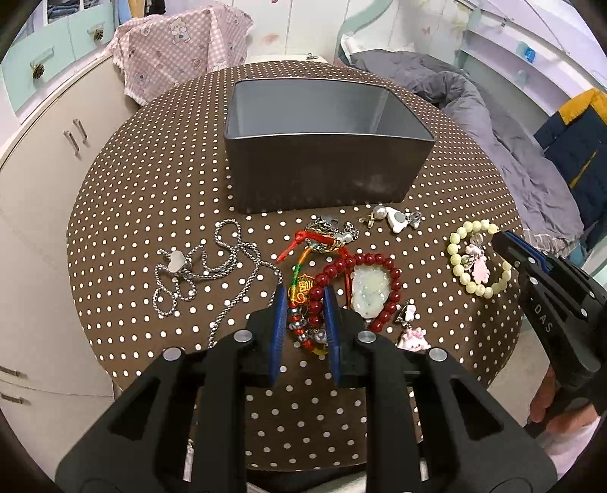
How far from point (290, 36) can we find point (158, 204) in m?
1.72

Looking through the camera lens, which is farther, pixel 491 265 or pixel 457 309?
pixel 491 265

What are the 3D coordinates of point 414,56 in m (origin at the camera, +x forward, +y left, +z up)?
(1.110, -0.742, 1.210)

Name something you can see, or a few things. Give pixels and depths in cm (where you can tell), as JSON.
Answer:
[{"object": "multicoloured beaded bracelet", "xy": [295, 318]}, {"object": "brown dotted round table", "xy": [152, 182], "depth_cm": 17.8}, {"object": "heart tag", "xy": [176, 261], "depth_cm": 12.6}, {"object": "dark grey open box", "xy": [326, 152], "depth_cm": 13.4}, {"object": "pale jade pendant", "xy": [368, 288], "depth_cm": 13.9}]

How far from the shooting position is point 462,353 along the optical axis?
0.12 metres

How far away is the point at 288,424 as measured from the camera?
98mm

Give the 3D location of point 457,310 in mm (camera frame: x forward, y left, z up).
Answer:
(142, -115, -57)

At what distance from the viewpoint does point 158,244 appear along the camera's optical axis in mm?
148

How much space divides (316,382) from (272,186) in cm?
12.4

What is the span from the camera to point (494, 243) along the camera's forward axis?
15.2cm

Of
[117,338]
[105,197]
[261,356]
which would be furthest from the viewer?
[105,197]

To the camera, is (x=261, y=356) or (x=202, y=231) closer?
(x=261, y=356)

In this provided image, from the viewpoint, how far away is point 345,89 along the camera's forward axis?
0.18 metres

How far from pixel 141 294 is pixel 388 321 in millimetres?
163

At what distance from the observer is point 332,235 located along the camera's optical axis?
0.533 feet

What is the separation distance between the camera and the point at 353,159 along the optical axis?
0.14 m

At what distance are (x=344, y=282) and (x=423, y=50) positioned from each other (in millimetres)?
2151

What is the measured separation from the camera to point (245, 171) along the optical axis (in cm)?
13.5
